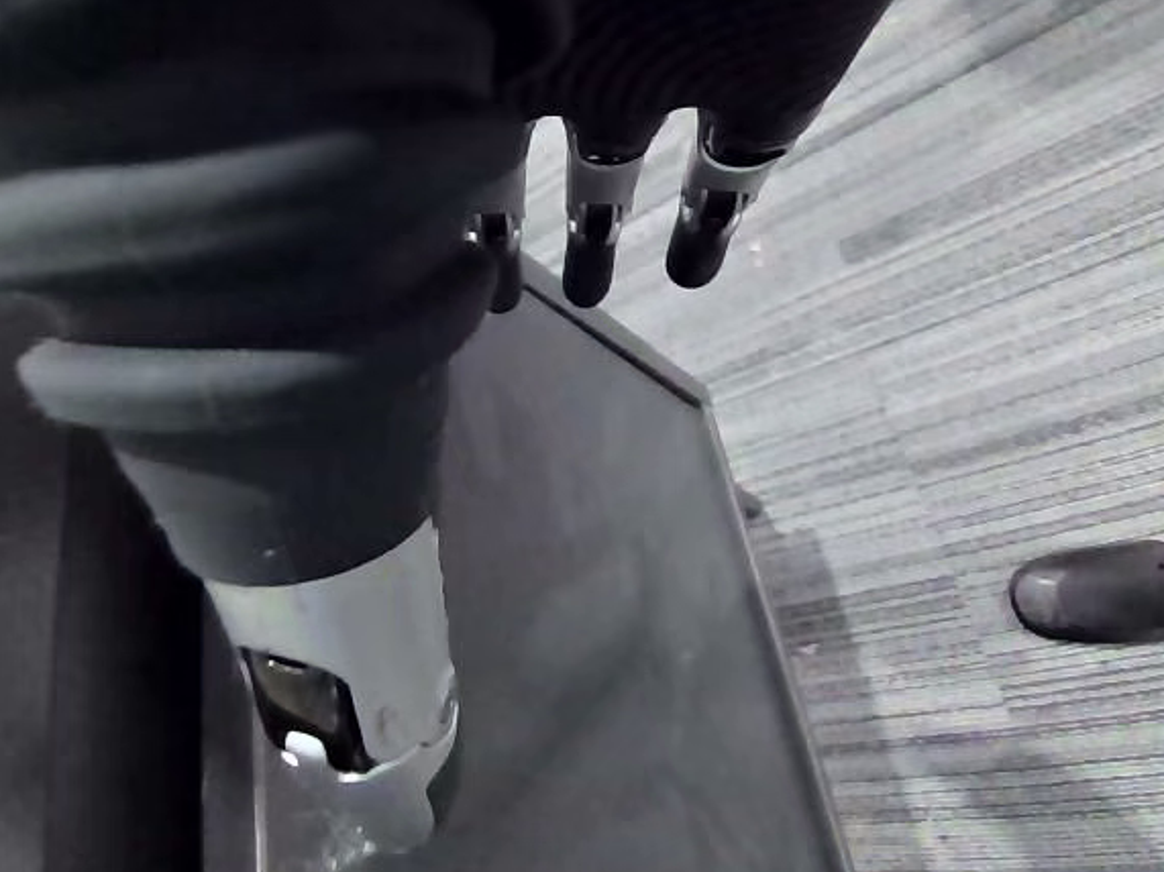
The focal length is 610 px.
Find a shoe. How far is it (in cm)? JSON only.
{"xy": [1085, 591], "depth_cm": 46.0}
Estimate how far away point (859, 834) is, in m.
0.522
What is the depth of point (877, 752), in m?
0.526
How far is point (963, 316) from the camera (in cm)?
55.1
